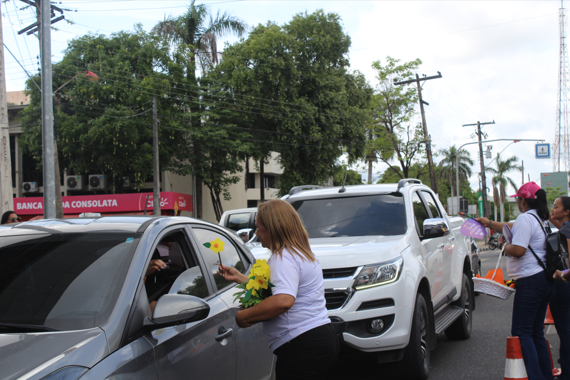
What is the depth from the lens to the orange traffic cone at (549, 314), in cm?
690.0
